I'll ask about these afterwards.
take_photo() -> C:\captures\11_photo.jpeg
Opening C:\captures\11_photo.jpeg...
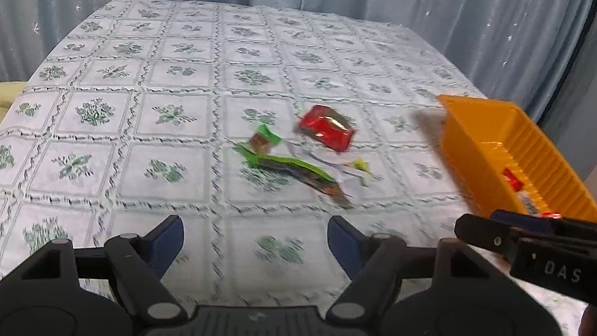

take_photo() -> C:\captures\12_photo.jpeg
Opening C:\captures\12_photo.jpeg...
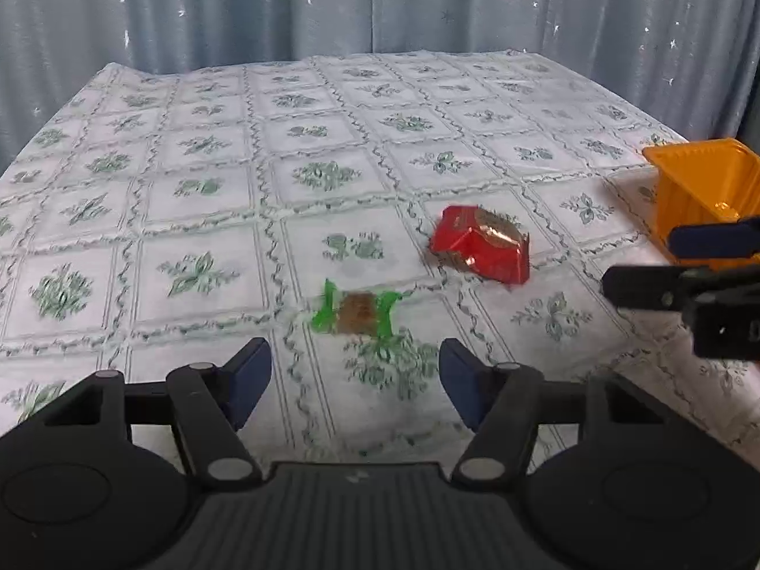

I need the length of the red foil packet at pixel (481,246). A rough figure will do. About 6 cm
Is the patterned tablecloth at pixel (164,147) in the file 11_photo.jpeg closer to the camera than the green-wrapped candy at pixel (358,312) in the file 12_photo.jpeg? No
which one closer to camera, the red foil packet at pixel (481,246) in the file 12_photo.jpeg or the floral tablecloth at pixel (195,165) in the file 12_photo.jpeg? The red foil packet
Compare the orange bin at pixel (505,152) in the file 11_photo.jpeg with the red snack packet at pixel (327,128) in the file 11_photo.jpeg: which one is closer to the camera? The red snack packet
